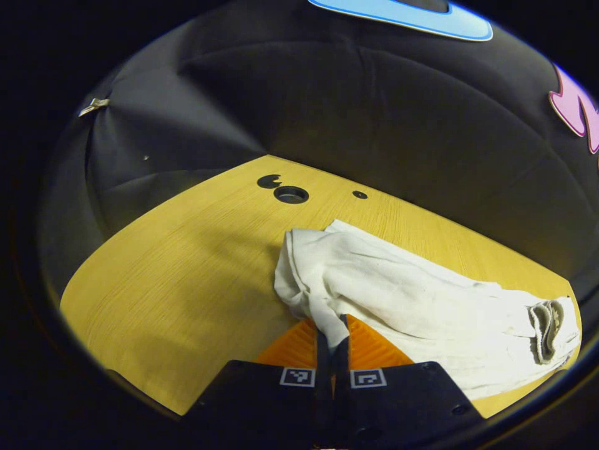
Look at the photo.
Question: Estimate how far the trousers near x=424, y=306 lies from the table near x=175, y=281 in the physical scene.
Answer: 0.235 meters.

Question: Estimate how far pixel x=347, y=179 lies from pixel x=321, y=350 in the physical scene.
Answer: 0.368 meters.

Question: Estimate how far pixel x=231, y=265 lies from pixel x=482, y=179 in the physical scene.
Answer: 0.394 meters.

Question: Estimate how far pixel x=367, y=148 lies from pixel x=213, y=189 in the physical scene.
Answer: 0.269 meters.

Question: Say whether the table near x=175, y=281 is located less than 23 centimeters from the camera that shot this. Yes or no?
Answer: Yes.

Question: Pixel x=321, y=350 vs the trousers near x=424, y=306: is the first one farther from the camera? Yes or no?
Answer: No.

